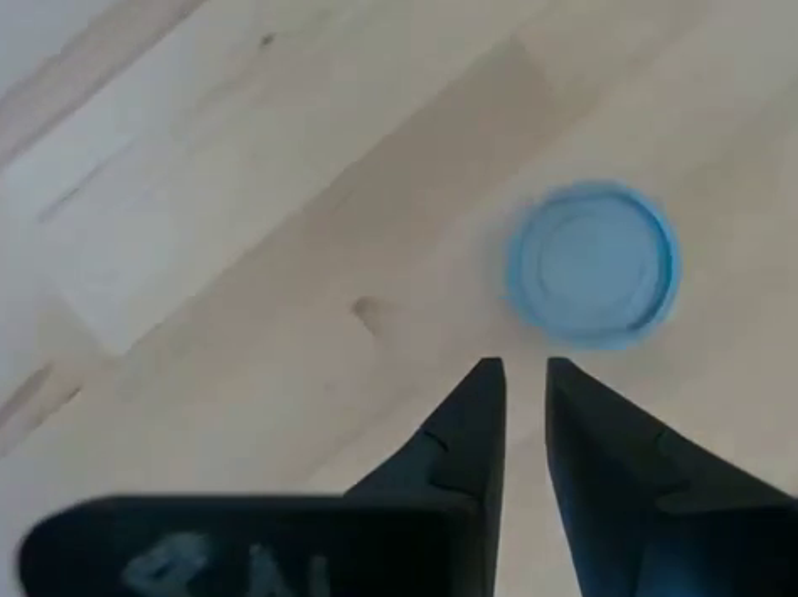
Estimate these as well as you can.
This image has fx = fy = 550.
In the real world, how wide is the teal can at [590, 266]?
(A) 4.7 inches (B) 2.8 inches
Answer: (B) 2.8 inches
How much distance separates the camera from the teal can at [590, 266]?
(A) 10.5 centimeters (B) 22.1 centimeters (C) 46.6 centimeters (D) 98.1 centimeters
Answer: (B) 22.1 centimeters
